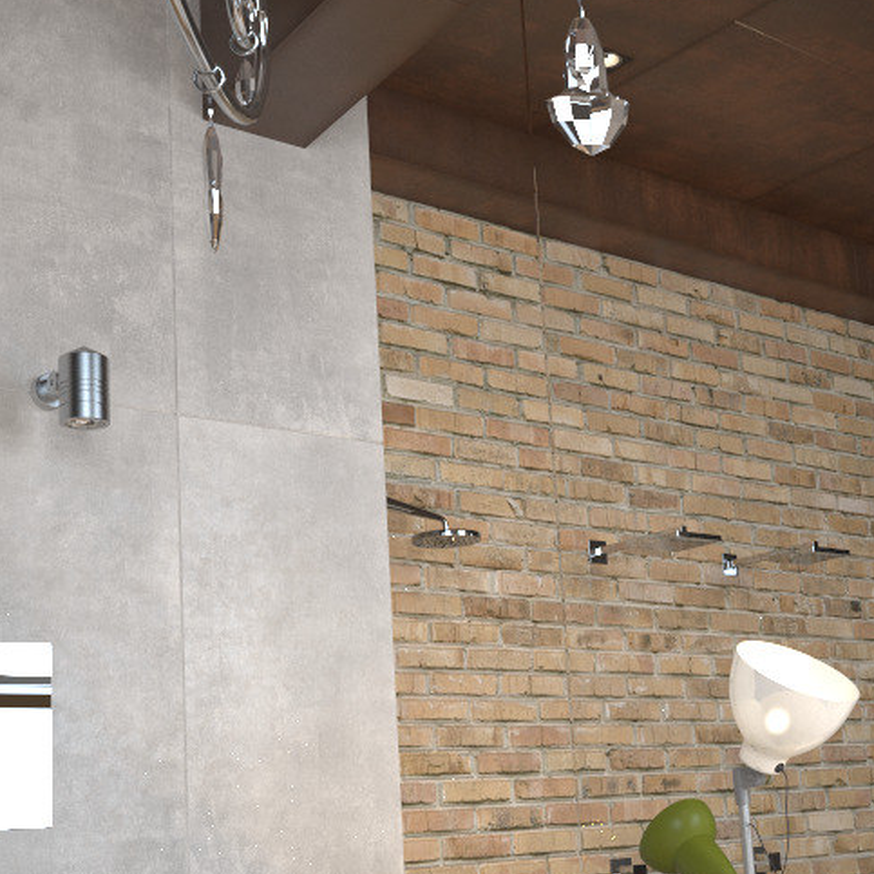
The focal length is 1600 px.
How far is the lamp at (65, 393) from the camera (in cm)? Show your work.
Endpoints: (76, 349), (76, 427)
True size ≈ 16.6 cm
Size in pixels = 427 - 349 = 78 px
Distance from the camera = focal length * true size / size in pixels = 1600 * 16.6 / 78 = 340.5 cm
